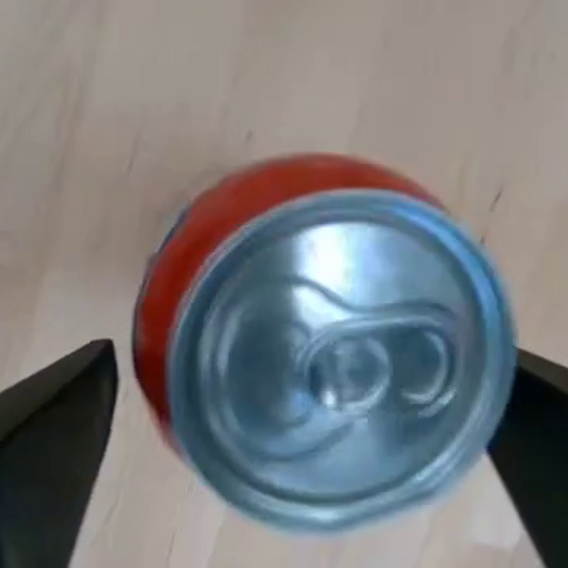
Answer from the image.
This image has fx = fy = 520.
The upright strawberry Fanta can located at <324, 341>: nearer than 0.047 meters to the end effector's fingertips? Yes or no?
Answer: yes
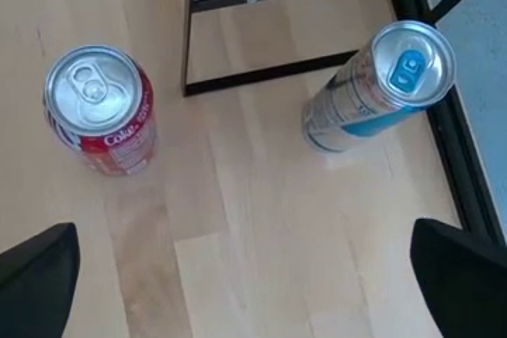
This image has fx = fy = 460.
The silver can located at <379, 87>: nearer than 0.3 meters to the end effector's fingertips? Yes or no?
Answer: yes
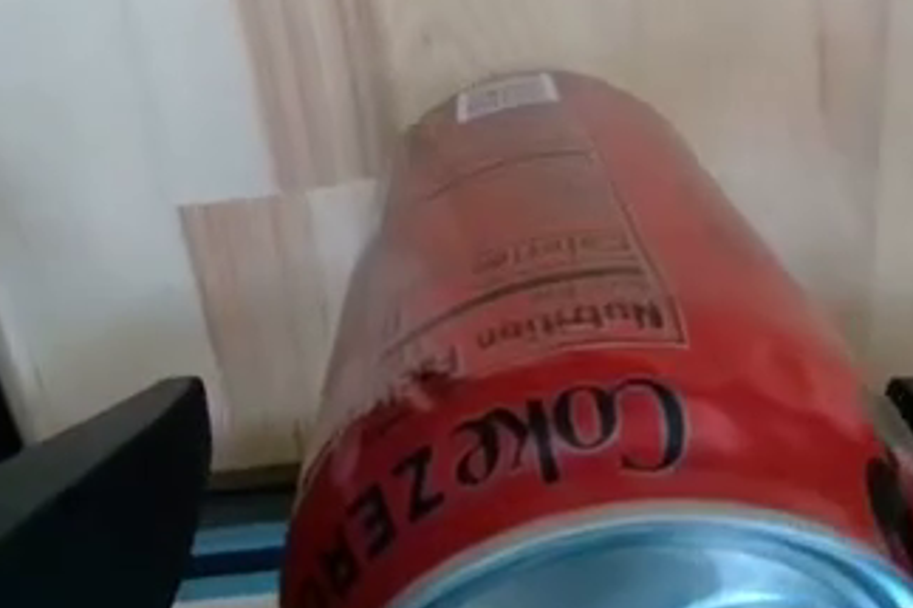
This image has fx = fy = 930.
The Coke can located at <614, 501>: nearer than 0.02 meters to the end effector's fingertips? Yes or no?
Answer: no
